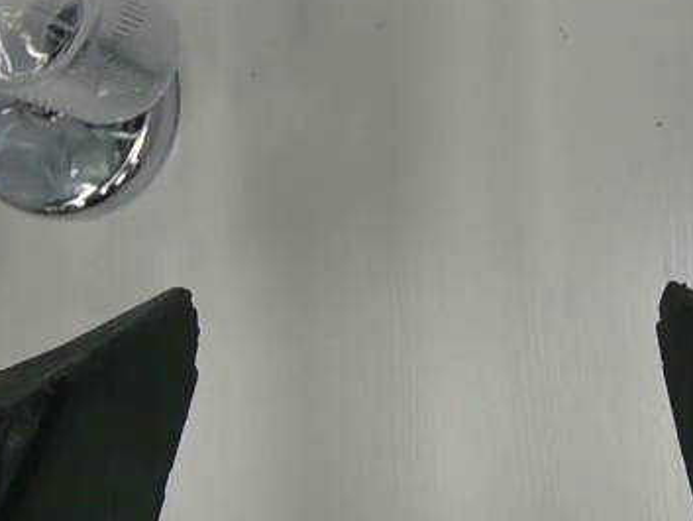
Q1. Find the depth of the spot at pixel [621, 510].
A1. Roughly 42.1 cm.

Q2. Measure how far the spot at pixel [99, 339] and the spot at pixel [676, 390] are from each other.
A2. Roughly 9.7 cm.

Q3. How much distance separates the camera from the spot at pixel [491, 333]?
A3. Roughly 43.7 cm.

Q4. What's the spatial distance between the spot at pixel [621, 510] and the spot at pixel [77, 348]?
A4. Roughly 38.3 cm.

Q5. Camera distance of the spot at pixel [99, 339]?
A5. Roughly 11.9 cm.

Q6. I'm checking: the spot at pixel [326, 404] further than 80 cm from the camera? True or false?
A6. False.

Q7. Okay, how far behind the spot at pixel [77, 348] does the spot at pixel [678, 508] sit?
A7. Roughly 29.8 cm.

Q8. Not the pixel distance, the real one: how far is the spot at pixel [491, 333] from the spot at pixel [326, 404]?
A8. Roughly 10.7 cm.

